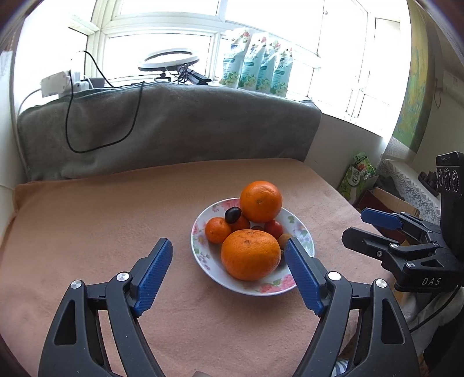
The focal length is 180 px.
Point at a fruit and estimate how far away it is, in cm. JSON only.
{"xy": [260, 199], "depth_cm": 23.9}
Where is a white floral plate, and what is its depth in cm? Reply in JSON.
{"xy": [279, 282], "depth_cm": 19.8}
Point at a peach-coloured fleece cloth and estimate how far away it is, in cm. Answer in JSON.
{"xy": [87, 229], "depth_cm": 22.8}
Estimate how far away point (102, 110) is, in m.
0.250
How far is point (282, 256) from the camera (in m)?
0.235
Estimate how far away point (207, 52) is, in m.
0.862
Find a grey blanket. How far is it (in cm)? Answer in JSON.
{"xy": [182, 123], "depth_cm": 33.4}
